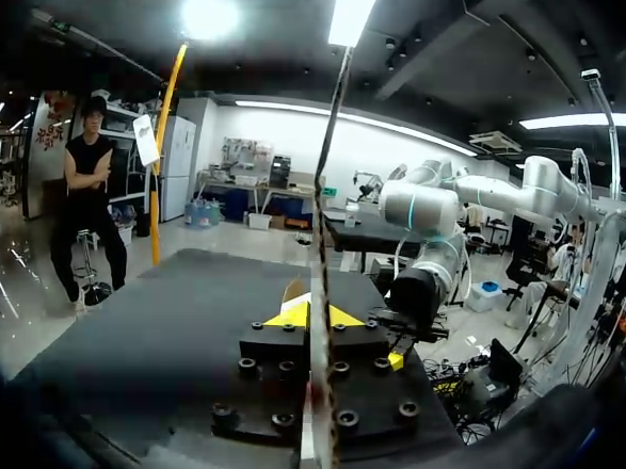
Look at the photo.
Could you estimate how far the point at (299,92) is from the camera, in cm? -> 406.4
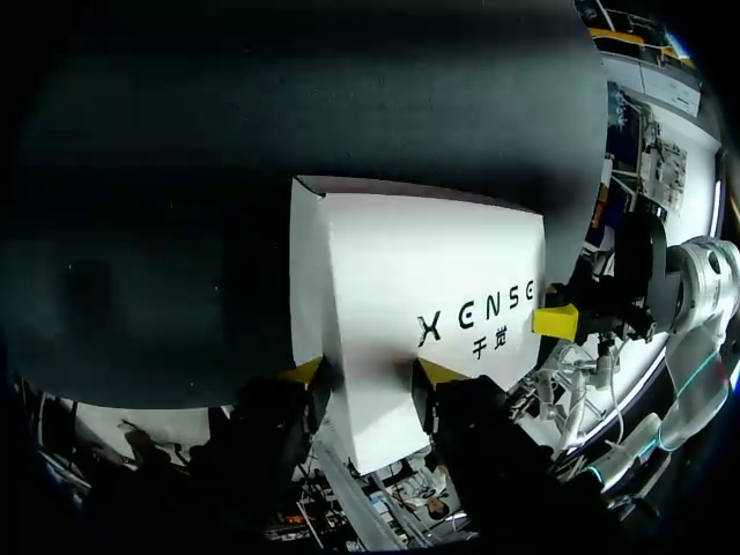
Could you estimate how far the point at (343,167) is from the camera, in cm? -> 13.1
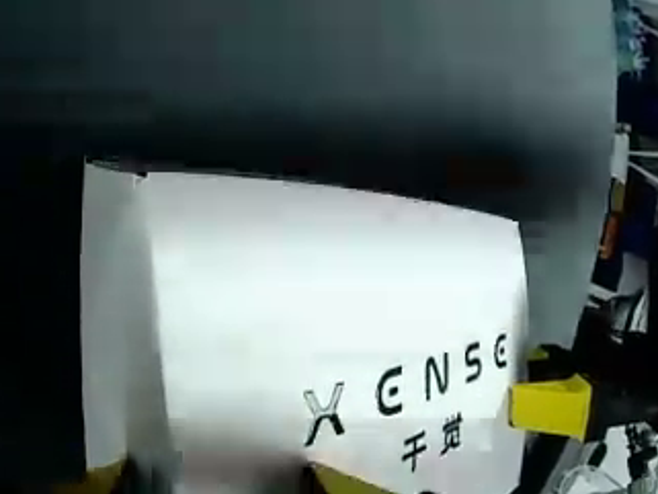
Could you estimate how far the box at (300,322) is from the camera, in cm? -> 10.5
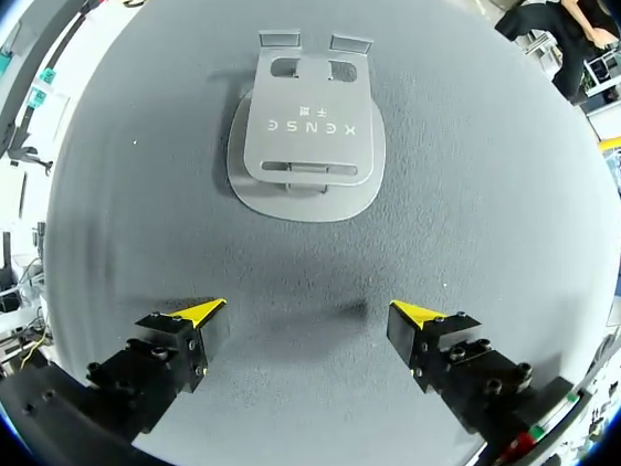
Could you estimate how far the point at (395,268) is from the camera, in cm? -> 12.0
